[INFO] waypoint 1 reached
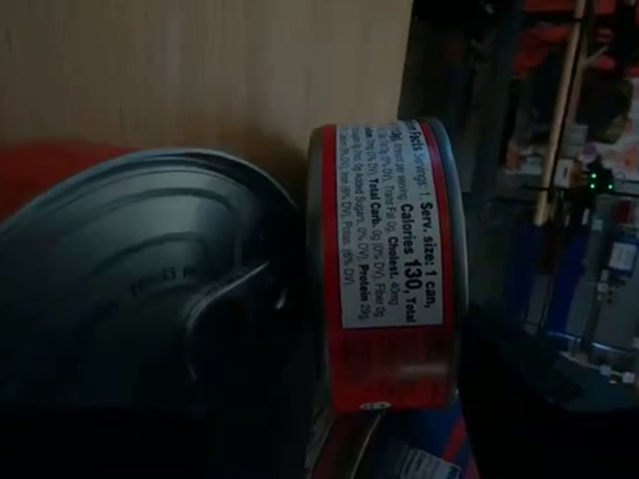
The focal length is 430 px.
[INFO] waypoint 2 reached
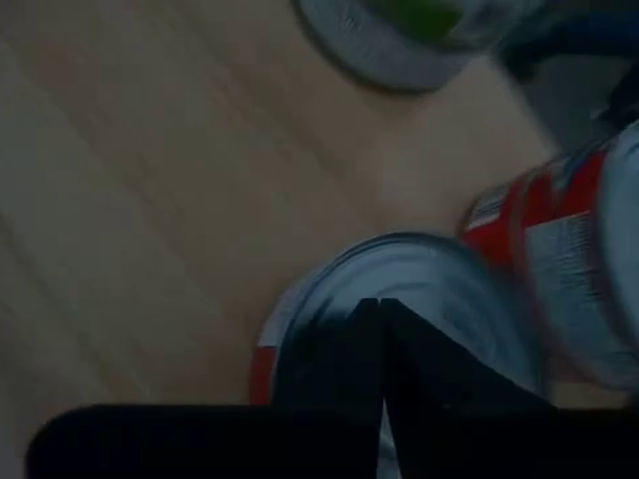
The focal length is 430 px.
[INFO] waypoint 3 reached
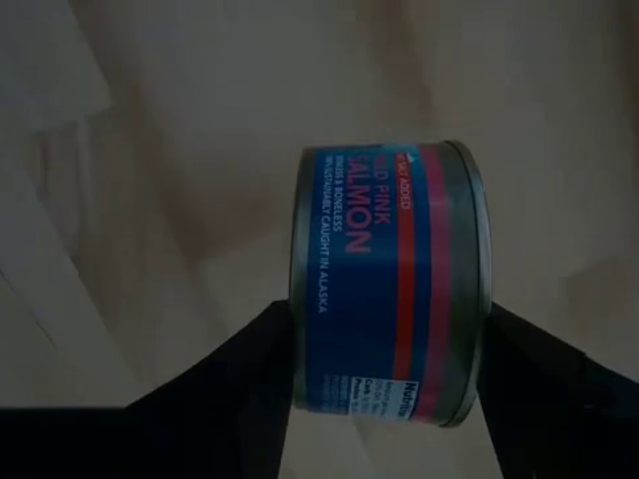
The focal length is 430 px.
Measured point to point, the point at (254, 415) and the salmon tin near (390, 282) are 37 mm apart.
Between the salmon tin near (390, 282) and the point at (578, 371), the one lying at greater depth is the salmon tin near (390, 282).
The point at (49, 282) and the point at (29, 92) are 86 mm apart.
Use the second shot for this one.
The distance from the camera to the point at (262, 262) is 266 mm.
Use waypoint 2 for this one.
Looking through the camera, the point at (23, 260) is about 249 mm away.
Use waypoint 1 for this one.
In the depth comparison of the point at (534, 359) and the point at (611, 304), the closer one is the point at (534, 359).
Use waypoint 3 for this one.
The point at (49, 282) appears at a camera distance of 206 mm.
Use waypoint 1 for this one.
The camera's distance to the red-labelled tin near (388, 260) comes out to 89 mm.
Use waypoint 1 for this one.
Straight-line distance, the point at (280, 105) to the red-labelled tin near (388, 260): 73 mm.
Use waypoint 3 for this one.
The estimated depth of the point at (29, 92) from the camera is 193 mm.
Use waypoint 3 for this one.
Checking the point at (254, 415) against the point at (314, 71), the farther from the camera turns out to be the point at (314, 71).
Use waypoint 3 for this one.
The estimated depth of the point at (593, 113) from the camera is 230 mm.
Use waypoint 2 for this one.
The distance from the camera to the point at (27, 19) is 279 mm.
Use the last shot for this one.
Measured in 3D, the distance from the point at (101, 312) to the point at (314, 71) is 155 mm.
